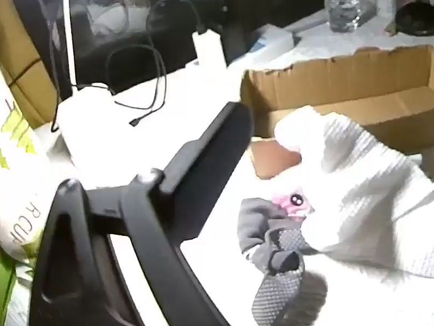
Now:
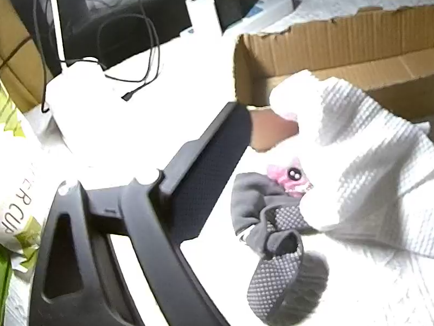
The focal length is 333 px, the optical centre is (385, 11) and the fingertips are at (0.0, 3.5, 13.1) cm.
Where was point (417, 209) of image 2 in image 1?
[409, 232]
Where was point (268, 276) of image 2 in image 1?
[272, 291]
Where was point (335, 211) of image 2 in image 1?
[335, 232]
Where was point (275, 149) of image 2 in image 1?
[279, 177]
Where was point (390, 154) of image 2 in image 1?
[385, 183]
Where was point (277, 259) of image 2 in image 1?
[280, 276]
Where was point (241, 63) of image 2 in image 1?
[247, 97]
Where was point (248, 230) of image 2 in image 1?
[253, 249]
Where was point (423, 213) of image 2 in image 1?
[415, 236]
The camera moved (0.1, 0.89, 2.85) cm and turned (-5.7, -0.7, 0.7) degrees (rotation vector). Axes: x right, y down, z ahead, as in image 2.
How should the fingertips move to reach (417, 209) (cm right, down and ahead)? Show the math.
In image 1: (409, 232)
Lens distortion: too large to triangulate
Depth: about 22.5 cm
Right of the camera: about 2.5 cm
Down from the camera: about 15.4 cm
Offset = (right, down, depth) - fingertips = (2.5, 15.4, 22.5) - (0.0, 3.5, 13.1) = (2.5, 11.9, 9.4) cm
Between the fingers? no
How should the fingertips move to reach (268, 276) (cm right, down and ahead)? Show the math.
In image 1: (272, 291)
Lens distortion: too large to triangulate
Depth: about 16.3 cm
Right of the camera: about -8.0 cm
Down from the camera: about 18.2 cm
Offset = (right, down, depth) - fingertips = (-8.0, 18.2, 16.3) - (0.0, 3.5, 13.1) = (-8.0, 14.7, 3.2) cm
Between the fingers? no
